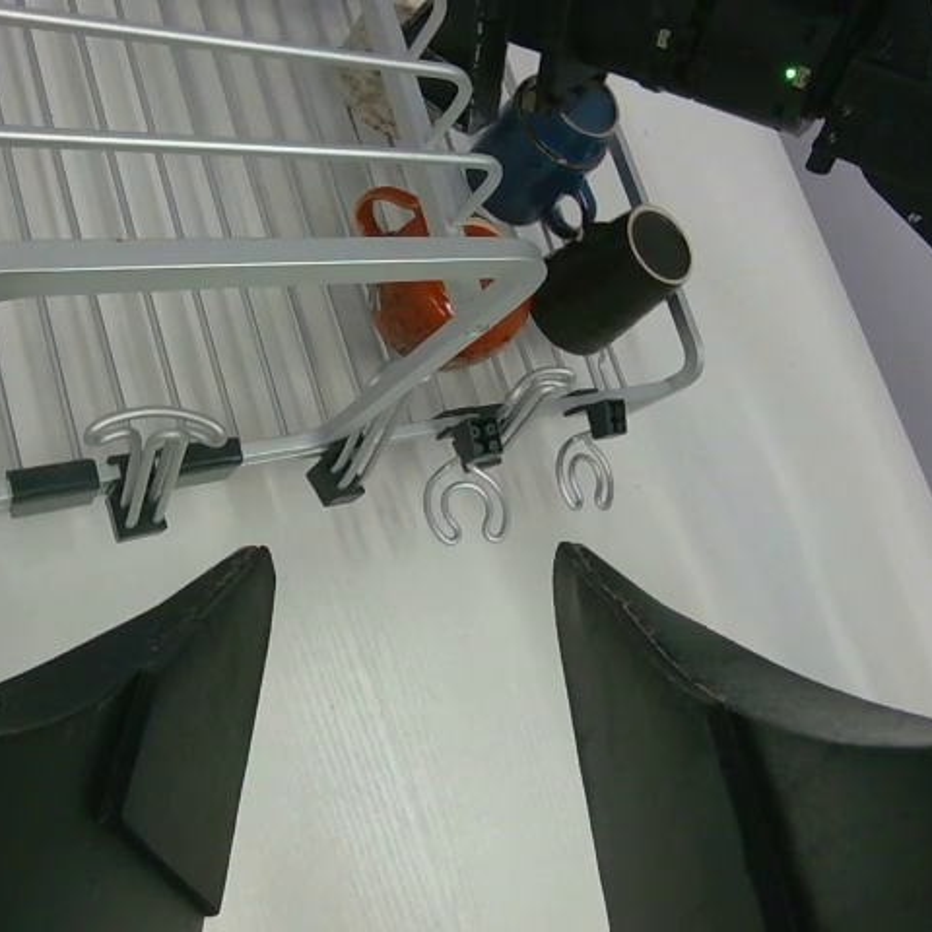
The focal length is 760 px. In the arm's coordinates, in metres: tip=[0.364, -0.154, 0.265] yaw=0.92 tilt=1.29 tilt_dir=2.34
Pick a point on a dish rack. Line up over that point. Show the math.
Dish rack: pixel (82, 367)
Going straight down, the gripper lands at: (175, 681)
Gap right in the picture ≈ -0.064 m
Gap up in the picture ≈ 0.146 m
Picture right, in the arm's axes = (cos(yaw), sin(yaw)) = (cos(0.92), sin(0.92)) = (0.606, 0.796)
Picture up, in the arm's axes = (-sin(yaw), cos(yaw)) = (-0.796, 0.606)
Move = gap right × picture right + gap up × picture up = -0.064 × (0.606, 0.796) + 0.146 × (-0.796, 0.606) = (-0.155, 0.038) m
Goal = tip + move = (0.364, -0.154) + (-0.155, 0.038) = (0.209, -0.116) m
Distance to move = √((-0.155)² + 0.038²) = 0.160 m
Lined up before the move (within 0.02 m)? 0.160 ≥ 0.02, so no
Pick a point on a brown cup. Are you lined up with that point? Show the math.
Brown cup: pixel (410, 309)
Going straight down, the gripper lands at: (175, 681)
Gap right in the picture ≈ 0.079 m
Gap up in the picture ≈ 0.175 m
Picture right, in the arm's axes = (cos(yaw), sin(yaw)) = (cos(0.92), sin(0.92)) = (0.606, 0.796)
Picture up, in the arm's axes = (-sin(yaw), cos(yaw)) = (-0.796, 0.606)
Move = gap right × picture right + gap up × picture up = 0.079 × (0.606, 0.796) + 0.175 × (-0.796, 0.606) = (-0.091, 0.169) m
Goal = tip + move = (0.364, -0.154) + (-0.091, 0.169) = (0.273, 0.015) m
Distance to move = √((-0.091)² + 0.169²) = 0.192 m
Lined up (within 0.02 m)? 0.192 ≥ 0.02, so no
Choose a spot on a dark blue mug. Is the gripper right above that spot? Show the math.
Dark blue mug: pixel (544, 150)
Going straight down, the gripper lands at: (175, 681)
Gap right in the picture ≈ 0.148 m
Gap up in the picture ≈ 0.283 m
Picture right, in the arm's axes = (cos(yaw), sin(yaw)) = (cos(0.92), sin(0.92)) = (0.606, 0.796)
Picture up, in the arm's axes = (-sin(yaw), cos(yaw)) = (-0.796, 0.606)
Move = gap right × picture right + gap up × picture up = 0.148 × (0.606, 0.796) + 0.283 × (-0.796, 0.606) = (-0.136, 0.289) m
Goal = tip + move = (0.364, -0.154) + (-0.136, 0.289) = (0.228, 0.135) m
Distance to move = √((-0.136)² + 0.289²) = 0.319 m
Lined up (within 0.02 m)? 0.319 ≥ 0.02, so no
